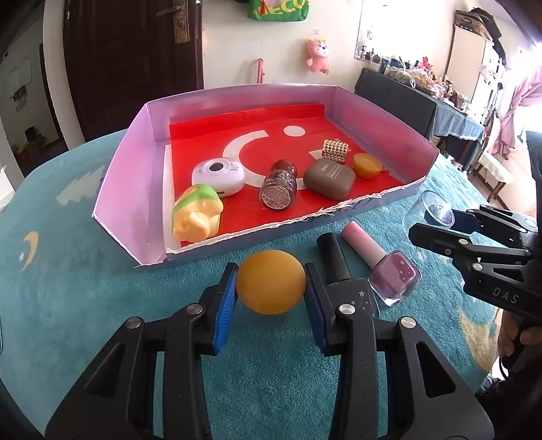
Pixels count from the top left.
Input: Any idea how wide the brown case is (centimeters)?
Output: 4.6
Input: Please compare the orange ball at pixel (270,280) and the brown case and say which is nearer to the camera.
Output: orange ball
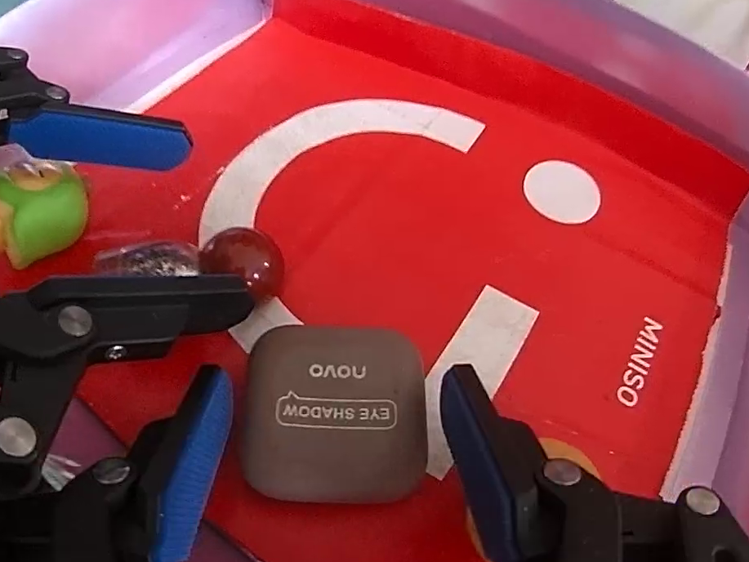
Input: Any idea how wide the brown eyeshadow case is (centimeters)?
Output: 4.6
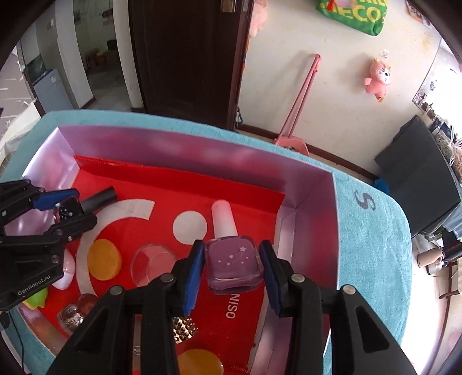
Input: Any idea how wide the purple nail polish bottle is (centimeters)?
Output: 3.1
